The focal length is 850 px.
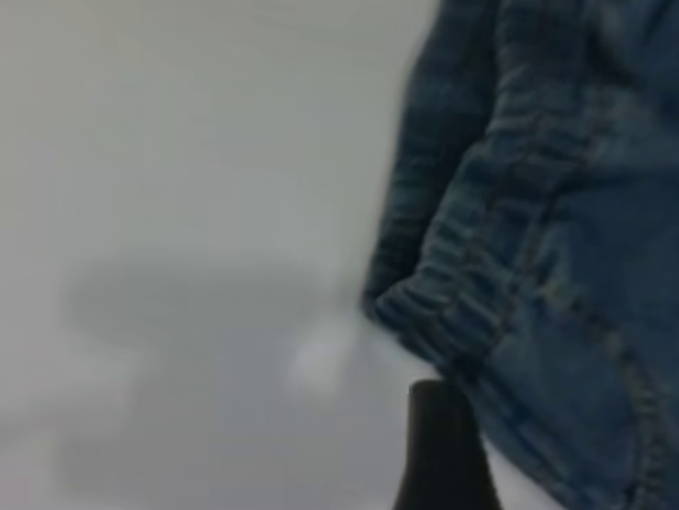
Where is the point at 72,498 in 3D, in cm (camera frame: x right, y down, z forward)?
(-8.9, 8.1, 28.6)

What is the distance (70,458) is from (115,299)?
2.23 inches

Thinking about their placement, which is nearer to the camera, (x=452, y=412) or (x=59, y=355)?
(x=452, y=412)

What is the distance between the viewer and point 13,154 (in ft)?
1.034

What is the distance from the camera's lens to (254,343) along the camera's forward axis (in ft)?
1.005

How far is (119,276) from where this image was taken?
0.309 meters

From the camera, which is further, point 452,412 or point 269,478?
point 269,478

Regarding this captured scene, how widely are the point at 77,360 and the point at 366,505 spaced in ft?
0.367

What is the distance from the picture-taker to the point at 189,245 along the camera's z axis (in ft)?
1.031

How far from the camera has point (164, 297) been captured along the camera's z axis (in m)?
0.308

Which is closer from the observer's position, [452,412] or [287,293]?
[452,412]

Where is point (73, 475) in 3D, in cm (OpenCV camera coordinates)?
(-9.0, 7.4, 28.8)

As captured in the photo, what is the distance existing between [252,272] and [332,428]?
6.3 centimetres

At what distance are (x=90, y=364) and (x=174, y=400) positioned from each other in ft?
0.105

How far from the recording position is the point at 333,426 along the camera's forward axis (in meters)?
0.301

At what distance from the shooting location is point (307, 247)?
0.319 metres

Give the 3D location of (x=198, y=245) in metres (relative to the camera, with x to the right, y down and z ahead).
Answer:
(-0.052, -0.003, 0.315)

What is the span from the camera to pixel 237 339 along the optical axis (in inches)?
12.05

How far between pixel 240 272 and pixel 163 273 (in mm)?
28

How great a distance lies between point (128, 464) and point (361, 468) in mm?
80

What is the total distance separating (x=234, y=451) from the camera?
29.4 cm
